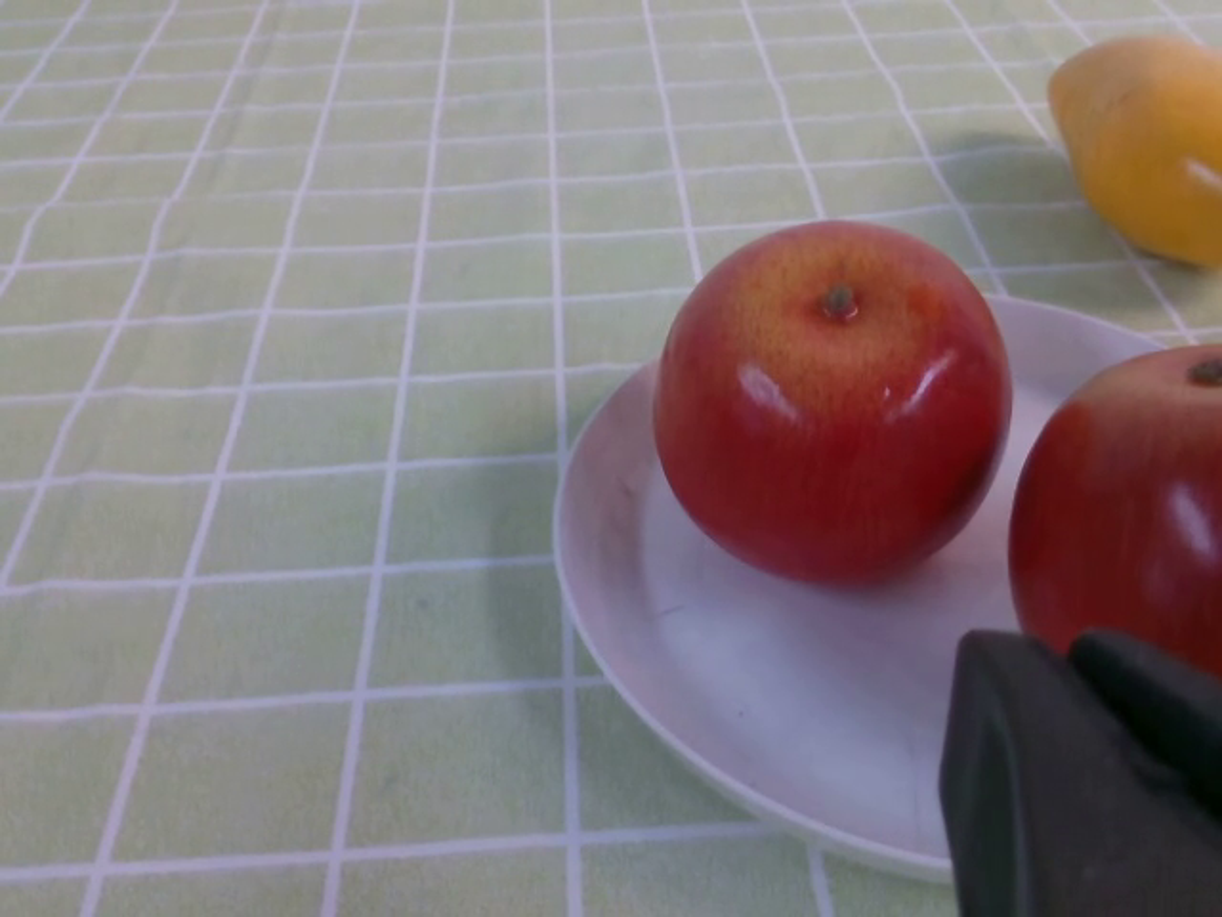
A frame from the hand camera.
- Turning the photo upside down by spinning it 180 degrees, on which side would the apple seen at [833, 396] appear, left or right?
- left
- Would the centre of the photo get closer to the white plate seen at [799, 696] if the white plate seen at [799, 696] were nudged slightly leftward?
- yes
